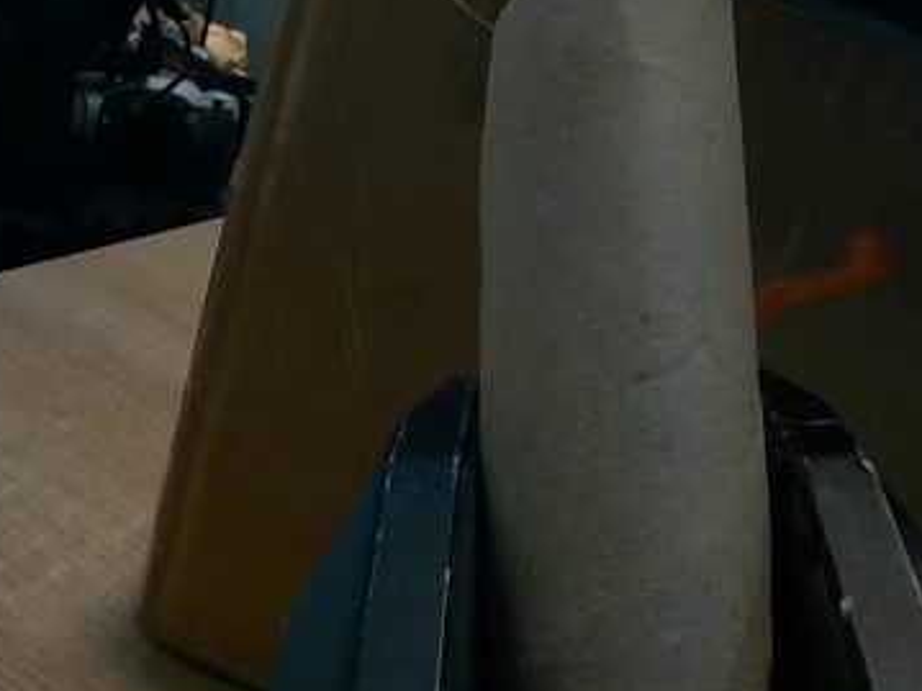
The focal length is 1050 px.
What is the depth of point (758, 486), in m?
0.077
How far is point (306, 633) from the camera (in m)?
0.067
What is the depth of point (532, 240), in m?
0.088
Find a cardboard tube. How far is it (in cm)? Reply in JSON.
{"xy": [625, 432], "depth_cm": 7.5}
